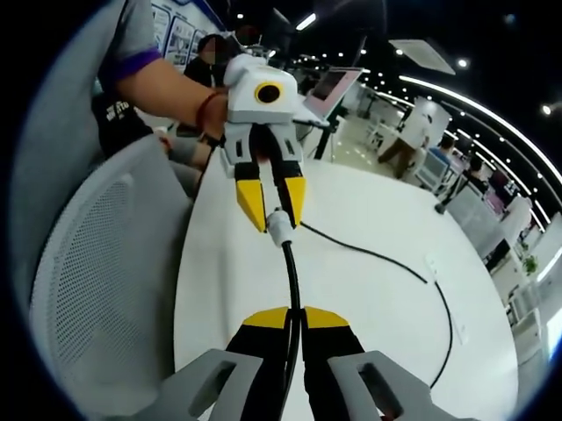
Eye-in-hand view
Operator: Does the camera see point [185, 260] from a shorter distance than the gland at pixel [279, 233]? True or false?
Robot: false
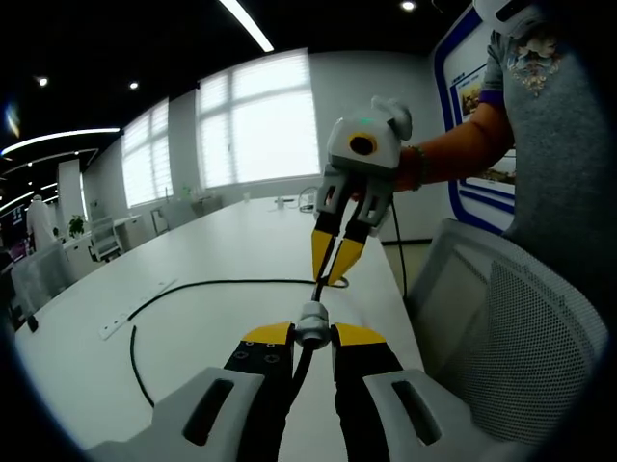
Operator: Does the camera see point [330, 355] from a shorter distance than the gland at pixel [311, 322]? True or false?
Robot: false
